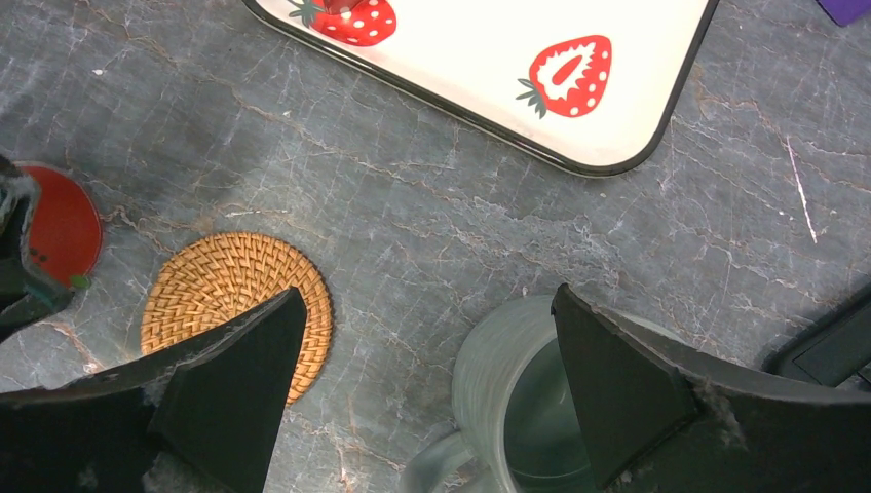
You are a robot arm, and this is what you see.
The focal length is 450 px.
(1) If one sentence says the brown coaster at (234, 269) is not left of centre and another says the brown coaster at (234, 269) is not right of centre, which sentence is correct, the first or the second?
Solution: The second
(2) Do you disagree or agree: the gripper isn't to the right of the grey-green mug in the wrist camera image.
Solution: Agree
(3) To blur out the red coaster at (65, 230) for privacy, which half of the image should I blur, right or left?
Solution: Left
